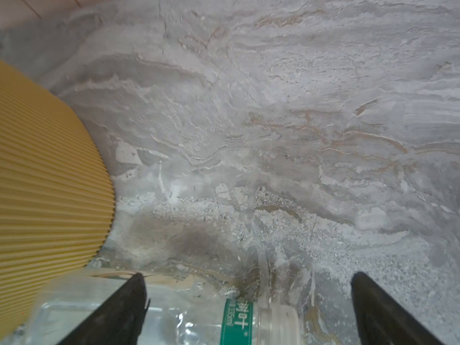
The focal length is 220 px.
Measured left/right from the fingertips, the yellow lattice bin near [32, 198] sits 14 cm left.
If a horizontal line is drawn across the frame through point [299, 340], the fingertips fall above it.
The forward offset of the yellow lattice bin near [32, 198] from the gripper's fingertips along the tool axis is 5 cm.
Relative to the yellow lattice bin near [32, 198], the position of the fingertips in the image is lower.
